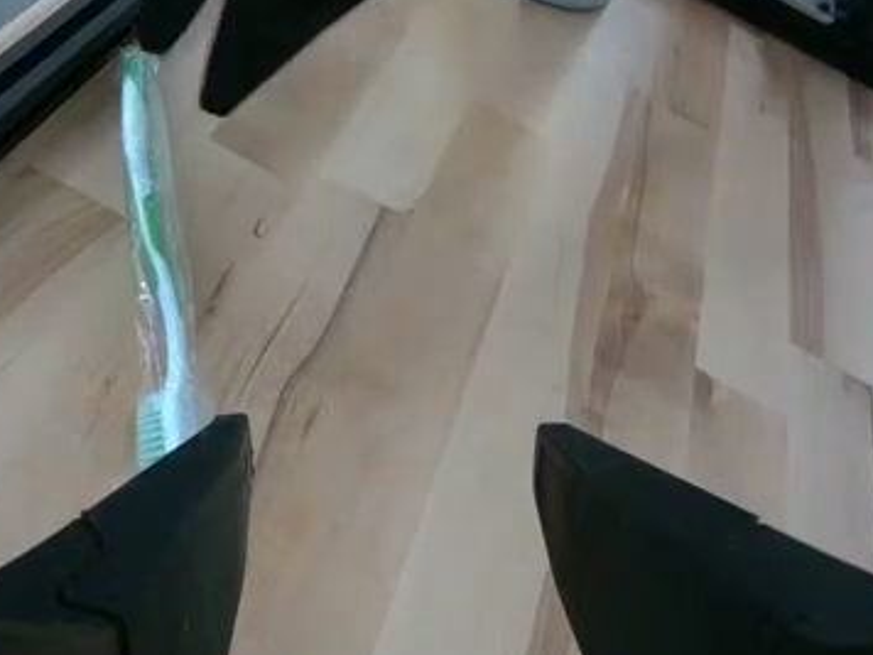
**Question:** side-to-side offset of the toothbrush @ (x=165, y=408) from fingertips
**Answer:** It comes to 0.057 meters left.

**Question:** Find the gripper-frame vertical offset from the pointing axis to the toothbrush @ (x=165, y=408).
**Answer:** It's 0.051 meters down.

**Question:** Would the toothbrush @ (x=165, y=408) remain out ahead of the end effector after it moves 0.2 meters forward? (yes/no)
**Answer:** No.

